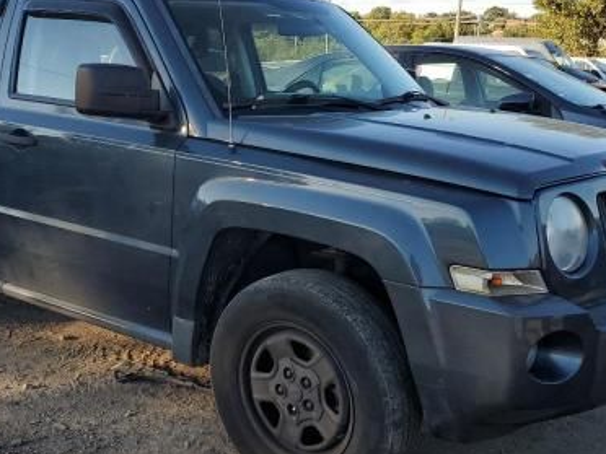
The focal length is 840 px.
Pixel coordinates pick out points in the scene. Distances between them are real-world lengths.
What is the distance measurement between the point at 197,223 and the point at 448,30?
168 ft

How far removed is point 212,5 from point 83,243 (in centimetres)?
118

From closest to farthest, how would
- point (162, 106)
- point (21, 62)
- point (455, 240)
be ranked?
point (455, 240) → point (162, 106) → point (21, 62)

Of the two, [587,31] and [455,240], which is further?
[587,31]

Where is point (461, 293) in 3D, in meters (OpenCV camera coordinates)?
(0.48, 0.20, 2.59)

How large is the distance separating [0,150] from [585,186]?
2.54 m

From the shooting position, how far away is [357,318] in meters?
2.77

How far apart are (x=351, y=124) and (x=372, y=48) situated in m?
1.21

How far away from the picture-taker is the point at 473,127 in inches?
129

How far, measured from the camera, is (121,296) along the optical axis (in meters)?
3.52

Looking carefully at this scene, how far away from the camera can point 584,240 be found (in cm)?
278

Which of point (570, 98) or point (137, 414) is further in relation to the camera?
point (570, 98)

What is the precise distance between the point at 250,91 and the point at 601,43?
4740cm

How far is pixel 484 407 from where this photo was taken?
261cm

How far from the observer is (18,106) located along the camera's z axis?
3.79m

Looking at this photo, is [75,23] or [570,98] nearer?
[75,23]

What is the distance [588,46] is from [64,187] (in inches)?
1604

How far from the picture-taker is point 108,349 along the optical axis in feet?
14.7

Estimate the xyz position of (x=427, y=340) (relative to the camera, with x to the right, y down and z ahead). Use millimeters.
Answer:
(387, 355, 2644)

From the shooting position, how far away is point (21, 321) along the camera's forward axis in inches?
193

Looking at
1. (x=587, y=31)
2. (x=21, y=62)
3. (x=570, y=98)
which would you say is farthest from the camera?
(x=587, y=31)

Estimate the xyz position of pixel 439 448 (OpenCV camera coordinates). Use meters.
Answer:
(0.56, 0.91, 3.50)

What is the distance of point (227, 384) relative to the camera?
3135mm
